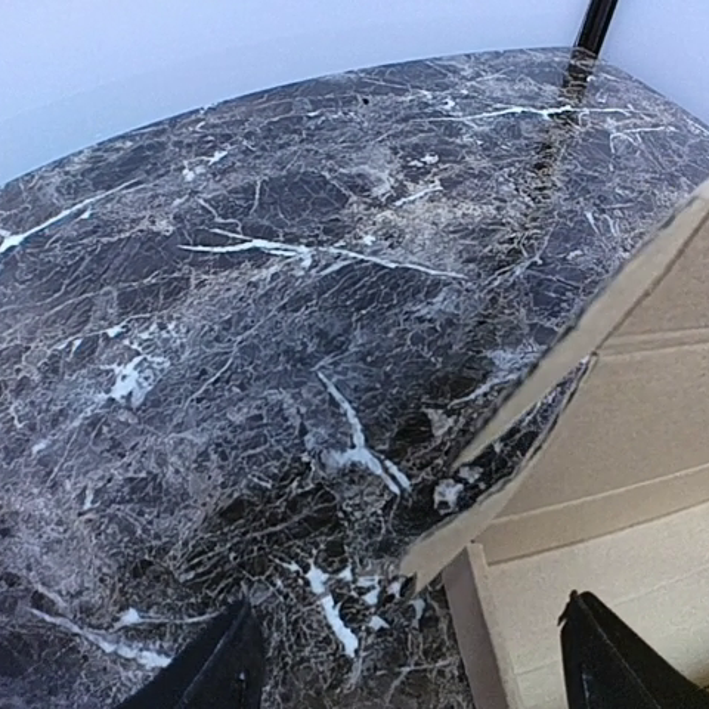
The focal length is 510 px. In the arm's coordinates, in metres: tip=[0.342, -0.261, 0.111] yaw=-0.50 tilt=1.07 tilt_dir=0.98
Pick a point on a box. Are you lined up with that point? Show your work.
Box: at (672, 498)
Where the gripper would land if it went straight down: (373, 654)
Offset right in the image ≈ 0.127 m
Offset up in the image ≈ 0.055 m
Image right, in the arm's axes = (cos(yaw), sin(yaw)) = (cos(-0.50), sin(-0.50)) = (0.878, -0.479)
Image up, in the arm's axes = (-sin(yaw), cos(yaw)) = (0.479, 0.878)
Move = offset right * image right + offset up * image up = 0.127 * (0.878, -0.479) + 0.055 * (0.479, 0.878) = (0.138, -0.013) m
New position = tip + move = (0.342, -0.261) + (0.138, -0.013) = (0.480, -0.274) m
Distance to move = sqrt(0.138^2 + (-0.013)^2) = 0.139 m
Lined up (within 0.02 m)? 0.139 >= 0.02, so no
